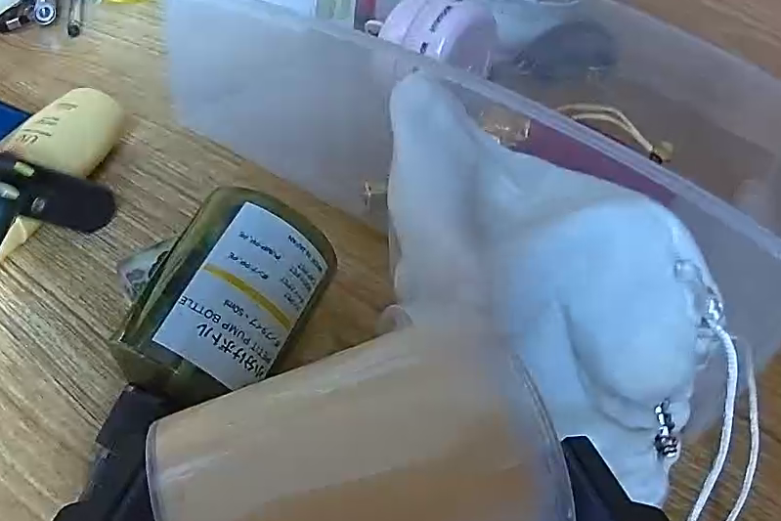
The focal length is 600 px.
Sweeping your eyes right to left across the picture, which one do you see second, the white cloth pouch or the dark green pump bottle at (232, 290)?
the dark green pump bottle

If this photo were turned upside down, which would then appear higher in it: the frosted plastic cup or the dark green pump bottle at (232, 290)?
the frosted plastic cup

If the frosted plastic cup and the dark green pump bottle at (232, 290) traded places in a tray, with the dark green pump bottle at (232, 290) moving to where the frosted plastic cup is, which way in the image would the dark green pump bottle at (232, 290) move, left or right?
right

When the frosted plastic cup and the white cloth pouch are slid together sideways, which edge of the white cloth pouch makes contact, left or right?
left

